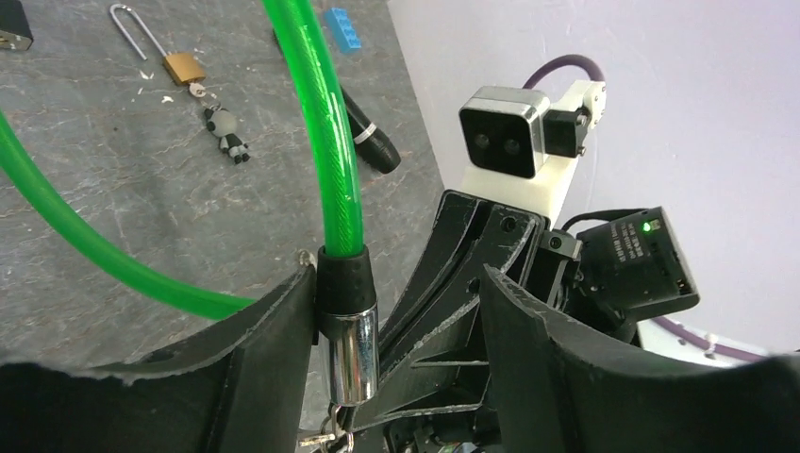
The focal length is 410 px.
| the little panda charm at [221, 120] lateral side relative to the gripper | left |
| remaining gripper advance to the little panda charm at [221, 120] | 25.0 cm |
